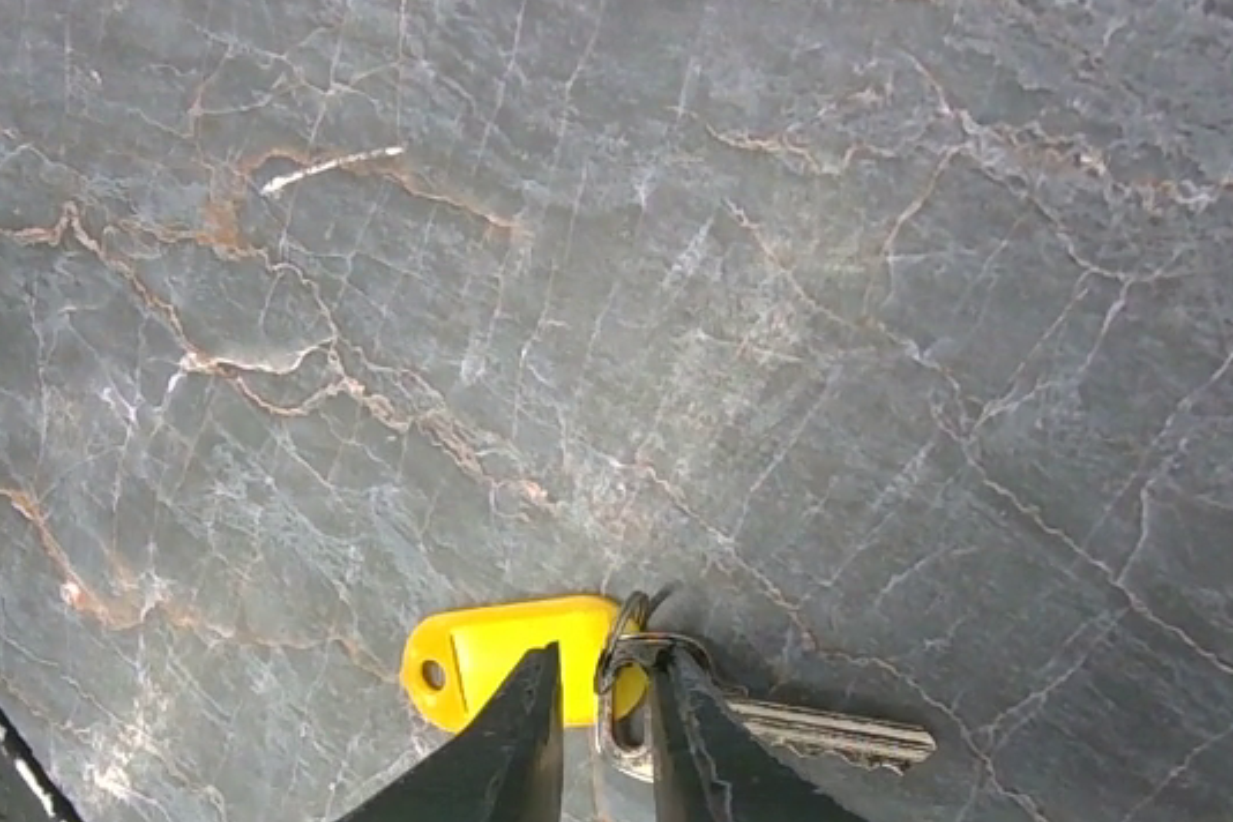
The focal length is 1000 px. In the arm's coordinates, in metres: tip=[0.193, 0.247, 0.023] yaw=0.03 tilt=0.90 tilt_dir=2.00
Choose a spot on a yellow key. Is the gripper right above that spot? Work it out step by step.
Yellow key: at (467, 645)
Spot straight below the gripper: (630, 657)
Error right in the image: about -0.032 m
Error up in the image: about -0.001 m
Image right, in the arm's axes = (cos(yaw), sin(yaw)) = (cos(0.03), sin(0.03)) = (1.000, 0.030)
Image up, in the arm's axes = (-sin(yaw), cos(yaw)) = (-0.030, 1.000)
Move = error right * image right + error up * image up = -0.032 * (1.000, 0.030) + (-0.001) * (-0.030, 1.000) = (-0.032, -0.002) m
Goal = tip + move = (0.193, 0.247) + (-0.032, -0.002) = (0.161, 0.245) m
Length of the move = sqrt((-0.032)^2 + (-0.002)^2) = 0.032 m
Lined up (within 0.02 m)? 0.032 >= 0.02, so no
